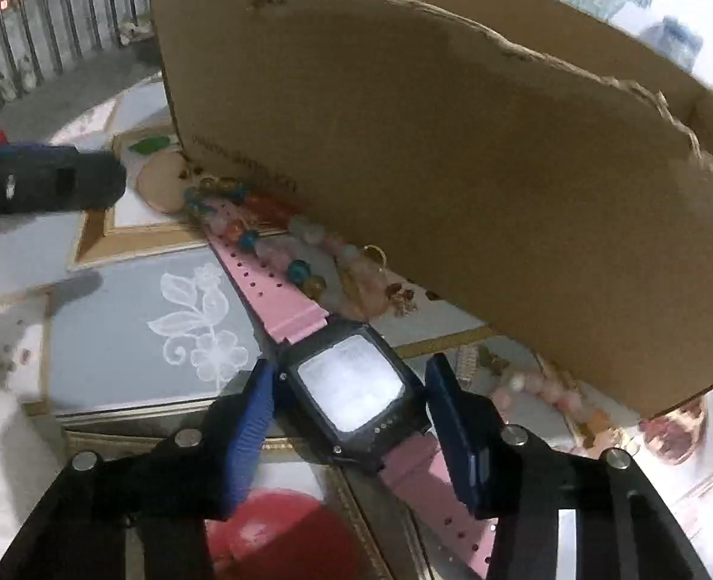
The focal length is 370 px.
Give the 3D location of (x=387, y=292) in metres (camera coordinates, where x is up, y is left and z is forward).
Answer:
(-0.001, -0.014, 0.165)

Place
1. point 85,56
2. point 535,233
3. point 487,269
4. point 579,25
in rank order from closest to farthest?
point 535,233
point 487,269
point 579,25
point 85,56

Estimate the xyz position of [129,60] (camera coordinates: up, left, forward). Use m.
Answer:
(1.252, 1.246, 1.452)

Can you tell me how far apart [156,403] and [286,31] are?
14.7 cm

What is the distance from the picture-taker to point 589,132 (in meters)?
0.077

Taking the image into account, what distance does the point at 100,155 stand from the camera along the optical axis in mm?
92

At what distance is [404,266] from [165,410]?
11.9 cm

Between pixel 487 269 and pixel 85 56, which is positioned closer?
pixel 487 269

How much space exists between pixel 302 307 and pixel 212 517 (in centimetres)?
9.5

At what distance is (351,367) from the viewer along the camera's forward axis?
127 millimetres

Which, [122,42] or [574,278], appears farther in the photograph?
[122,42]

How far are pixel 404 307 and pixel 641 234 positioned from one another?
0.335 ft

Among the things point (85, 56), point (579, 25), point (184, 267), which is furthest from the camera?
point (85, 56)

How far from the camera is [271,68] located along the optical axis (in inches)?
4.70

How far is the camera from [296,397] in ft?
0.390

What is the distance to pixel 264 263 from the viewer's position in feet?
0.532

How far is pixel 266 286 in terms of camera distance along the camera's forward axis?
15.5 centimetres

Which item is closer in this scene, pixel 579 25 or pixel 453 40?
pixel 453 40

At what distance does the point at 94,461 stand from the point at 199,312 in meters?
0.093

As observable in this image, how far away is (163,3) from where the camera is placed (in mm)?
117

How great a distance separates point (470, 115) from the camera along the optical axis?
0.310ft

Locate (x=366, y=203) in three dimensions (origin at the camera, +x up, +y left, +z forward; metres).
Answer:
(0.035, -0.004, 0.148)

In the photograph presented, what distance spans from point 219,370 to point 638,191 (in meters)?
0.157
